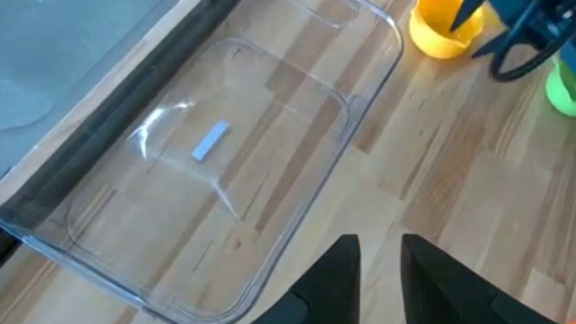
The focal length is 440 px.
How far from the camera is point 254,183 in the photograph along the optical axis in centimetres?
37.3

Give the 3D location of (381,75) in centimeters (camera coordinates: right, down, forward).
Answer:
(9.3, -8.6, 43.2)

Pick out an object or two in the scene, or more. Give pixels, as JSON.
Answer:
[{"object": "clear basket", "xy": [219, 176]}]

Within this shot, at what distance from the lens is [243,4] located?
44.5 centimetres

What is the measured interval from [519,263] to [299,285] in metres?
0.36

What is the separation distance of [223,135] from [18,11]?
128.6 centimetres

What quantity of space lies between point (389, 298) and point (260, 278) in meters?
0.10

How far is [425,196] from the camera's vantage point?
1.263ft

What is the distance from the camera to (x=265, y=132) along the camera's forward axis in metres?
0.39

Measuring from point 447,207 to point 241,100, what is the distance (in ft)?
0.69

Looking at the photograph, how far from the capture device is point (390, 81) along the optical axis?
16.99 inches

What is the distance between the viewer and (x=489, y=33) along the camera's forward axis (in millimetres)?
474

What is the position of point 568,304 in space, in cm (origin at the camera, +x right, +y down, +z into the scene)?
(24.9, 12.6, 35.7)

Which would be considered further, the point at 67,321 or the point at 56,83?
the point at 56,83

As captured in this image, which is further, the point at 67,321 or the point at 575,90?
the point at 575,90

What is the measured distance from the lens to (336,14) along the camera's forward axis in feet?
1.50

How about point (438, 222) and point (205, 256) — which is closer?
point (205, 256)

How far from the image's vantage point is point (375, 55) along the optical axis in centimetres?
44.1
